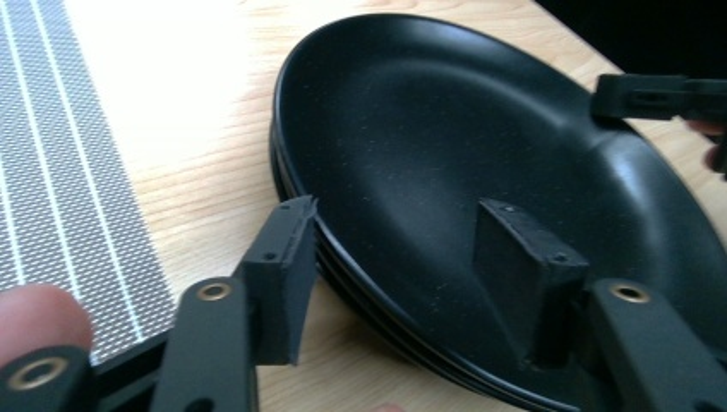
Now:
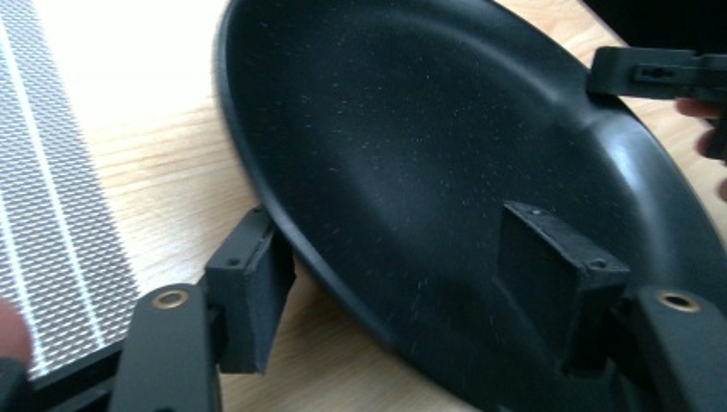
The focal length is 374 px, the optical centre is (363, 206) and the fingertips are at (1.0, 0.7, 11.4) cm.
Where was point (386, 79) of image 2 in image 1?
[406, 118]
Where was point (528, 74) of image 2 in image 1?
[535, 103]
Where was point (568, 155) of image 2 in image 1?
[575, 172]
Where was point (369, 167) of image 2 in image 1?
[395, 194]
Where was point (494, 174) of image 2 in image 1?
[504, 194]
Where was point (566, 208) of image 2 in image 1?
[572, 220]
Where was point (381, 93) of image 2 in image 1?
[403, 131]
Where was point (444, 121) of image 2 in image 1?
[459, 150]
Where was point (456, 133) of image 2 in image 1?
[470, 160]
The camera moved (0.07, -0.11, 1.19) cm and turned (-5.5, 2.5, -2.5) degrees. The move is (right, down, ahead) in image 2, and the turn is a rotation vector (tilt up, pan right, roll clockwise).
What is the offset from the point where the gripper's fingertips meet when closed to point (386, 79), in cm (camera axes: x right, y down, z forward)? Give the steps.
Same point in image 1: (406, 118)
Lens distortion: small
Corrected for the turn = (406, 118) rotated by (5.5, -2.5, 2.5) degrees = (395, 81)
Parallax in x = 395 - 386 = 9 px, too small to triangulate
Depth by eye ≈ 16.5 cm
Right of the camera = (x - centre x) · depth / focal length = (386 - 363) · 16.5 / 374 = 1.0 cm
Down from the camera = (y - centre y) · depth / focal length = (79 - 206) · 16.5 / 374 = -5.6 cm
Offset = (right, down, depth) - fingertips = (1.0, -5.6, 16.5) - (1.0, 0.7, 11.4) = (0.0, -6.3, 5.1) cm
Between the fingers? no
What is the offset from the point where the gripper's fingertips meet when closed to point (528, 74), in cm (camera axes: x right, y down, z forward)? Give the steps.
Same point in image 1: (535, 103)
Lens distortion: small
Corrected for the turn = (535, 103) rotated by (5.5, -2.5, 2.5) degrees = (526, 73)
Parallax in x = 526 - 528 = -2 px, too small to triangulate
Depth by eye ≈ 20.6 cm
Right of the camera = (x - centre x) · depth / focal length = (528 - 363) · 20.6 / 374 = 9.1 cm
Down from the camera = (y - centre y) · depth / focal length = (74 - 206) · 20.6 / 374 = -7.3 cm
Offset = (right, down, depth) - fingertips = (9.1, -7.3, 20.6) - (1.0, 0.7, 11.4) = (8.1, -8.0, 9.2) cm
Between the fingers? no
